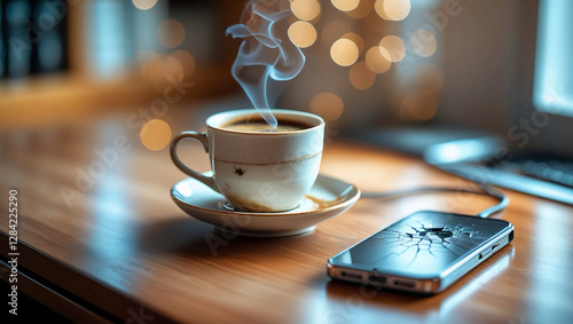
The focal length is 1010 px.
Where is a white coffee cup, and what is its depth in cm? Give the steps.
Pixel: (259, 158)
Opposite edges: (171, 156), (320, 159)
Apparent size = √((320 − 171)² + (159 − 156)²) = 149 px
Actual size ≈ 11.6 cm
Depth = focal length × actual size / apparent size = 1010 × 11.6 / 149 = 78.6 cm
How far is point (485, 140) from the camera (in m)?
1.132
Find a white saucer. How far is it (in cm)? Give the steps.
Pixel: (265, 223)
Opposite edges: (180, 207), (359, 196)
Apparent size = √((359 − 180)² + (207 − 196)²) = 179 px
Actual size ≈ 14.1 cm
Depth = focal length × actual size / apparent size = 1010 × 14.1 / 179 = 79.6 cm
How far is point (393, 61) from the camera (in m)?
1.217
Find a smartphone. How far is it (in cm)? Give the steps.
Pixel: (422, 252)
Opposite edges: (328, 273), (511, 231)
Apparent size = √((511 − 328)² + (273 − 231)²) = 188 px
Actual size ≈ 13.7 cm
Depth = focal length × actual size / apparent size = 1010 × 13.7 / 188 = 73.6 cm
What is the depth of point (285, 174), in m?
0.784
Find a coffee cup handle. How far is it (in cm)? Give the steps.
Pixel: (183, 166)
Opposite edges: (180, 133), (217, 191)
Apparent size = √((217 − 180)² + (191 − 133)²) = 69 px
Actual size ≈ 5.6 cm
Depth = focal length × actual size / apparent size = 1010 × 5.6 / 69 = 82.0 cm
